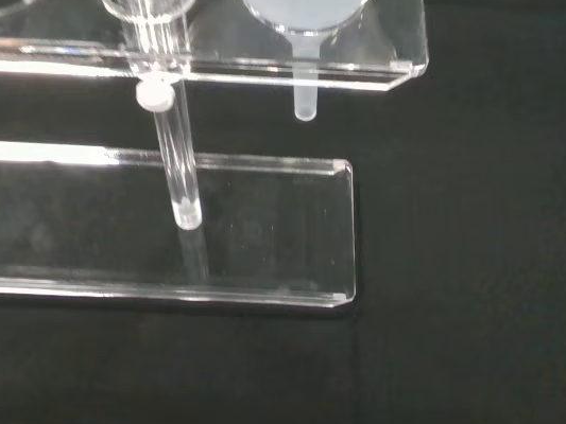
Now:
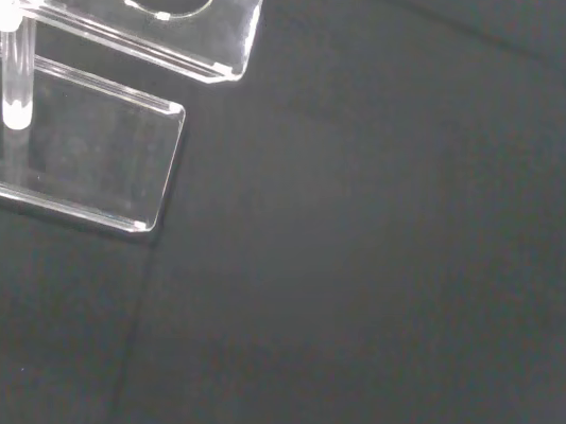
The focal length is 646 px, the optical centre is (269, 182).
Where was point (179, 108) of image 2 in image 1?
[344, 164]
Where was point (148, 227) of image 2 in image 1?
[349, 297]
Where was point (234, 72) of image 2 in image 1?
[416, 65]
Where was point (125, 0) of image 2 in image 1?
[274, 29]
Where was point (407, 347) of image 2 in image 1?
out of view
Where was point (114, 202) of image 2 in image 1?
[305, 279]
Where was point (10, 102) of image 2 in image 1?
[178, 201]
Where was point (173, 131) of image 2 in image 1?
[344, 190]
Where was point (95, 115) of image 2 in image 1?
[261, 195]
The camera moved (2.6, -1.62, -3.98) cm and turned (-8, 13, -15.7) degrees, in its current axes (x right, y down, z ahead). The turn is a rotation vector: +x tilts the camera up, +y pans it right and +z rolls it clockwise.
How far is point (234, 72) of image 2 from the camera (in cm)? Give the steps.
Match in image 1: (416, 65)
Lens distortion: small
Without the rotation = (416, 65) rotated by (8, -13, 15.7) degrees = (309, 0)
Disparity in x = 309 - 234 = 75 px
Pixels from centre = 309 - 269 = 40 px
Depth = (focal length * move right - pixels from centre * move ahead) / disparity = (646 * 2.6 - 40 * (-3.98)) / 75 = (1679.6 - (-159.2)) / 75 = 1838.8 / 75 = 24.5 cm
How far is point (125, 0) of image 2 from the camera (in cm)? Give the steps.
Match in image 1: (274, 29)
Lens distortion: small
Without the rotation = (274, 29) rotated by (8, -13, 15.7) degrees = (181, -86)
Disparity in y = -86 - 0 = -86 px
Pixels from centre = -86 - 182 = -268 px
Depth = (focal length * move down - pixels from centre * move ahead) / disparity = (646 * (-1.62) - (-268) * (-3.98)) / (-86) = (-1046.52 - 1066.64) / (-86) = -2113.16 / (-86) = 24.6 cm
